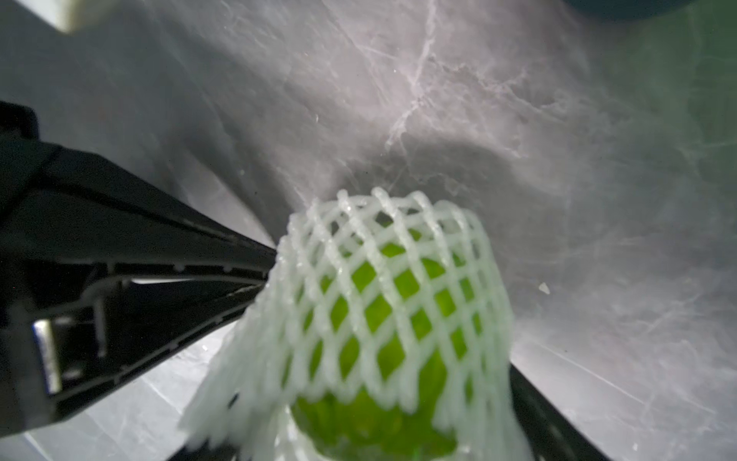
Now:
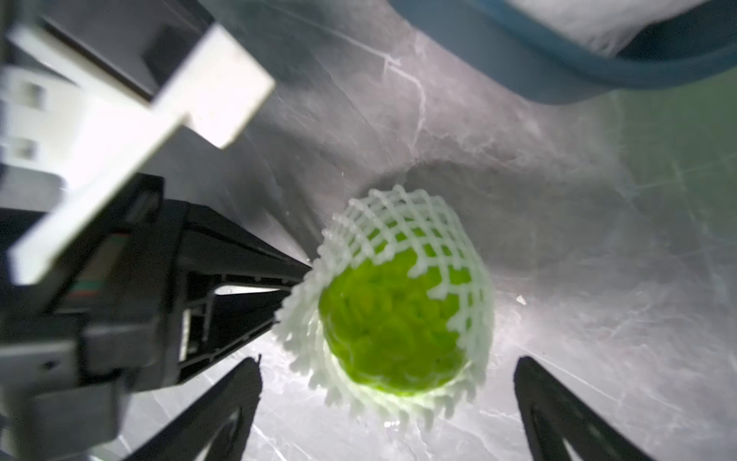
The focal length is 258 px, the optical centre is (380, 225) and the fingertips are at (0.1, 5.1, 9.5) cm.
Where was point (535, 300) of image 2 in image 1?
[562, 289]
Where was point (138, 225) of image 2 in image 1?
out of view
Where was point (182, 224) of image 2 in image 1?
[31, 179]
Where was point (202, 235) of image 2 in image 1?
[70, 198]
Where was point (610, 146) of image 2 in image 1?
[679, 89]
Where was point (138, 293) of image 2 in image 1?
out of view
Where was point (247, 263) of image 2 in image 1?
[157, 245]
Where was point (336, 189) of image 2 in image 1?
[308, 139]
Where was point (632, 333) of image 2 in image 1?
[673, 328]
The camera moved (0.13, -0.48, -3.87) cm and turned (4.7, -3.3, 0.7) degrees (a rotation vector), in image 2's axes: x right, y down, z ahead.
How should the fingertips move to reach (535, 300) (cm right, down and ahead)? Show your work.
Match in image 1: (562, 289)
Lens distortion: small
Without the rotation = (562, 289) rotated by (-4.7, 3.3, -0.7) degrees = (591, 313)
Parallax in x = 591 - 535 = 56 px
Pixels from centre = 591 - 380 = 211 px
Depth = (focal length * move right - pixels from centre * move ahead) / parallax = (258 * 0.13 - 211 * (-3.87)) / 56 = (33.54 - (-816.57)) / 56 = 850.11 / 56 = 15.2 cm
Right of the camera: about 9.1 cm
Down from the camera: about 4.2 cm
From the fingertips = (right, down, depth) - fingertips = (9.1, 4.2, 15.2) - (0.1, 5.1, 9.5) = (9.0, -0.9, 5.7) cm
Would closing now pinch that exact spot? no
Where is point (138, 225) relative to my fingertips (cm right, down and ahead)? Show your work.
Match in image 1: out of view, so can't triangulate
Estimated depth: about 9.7 cm
Right of the camera = (x - centre x) * depth / focal length = (138 - 380) * 9.7 / 258 = -9.1 cm
Down from the camera = (y - centre y) * depth / focal length = (225 - 225) * 9.7 / 258 = 0.0 cm
From the fingertips = (right, down, depth) - fingertips = (-9.1, 0.0, 9.7) - (0.1, 5.1, 9.5) = (-9.2, -5.1, 0.2) cm
Would closing now pinch that exact spot? no
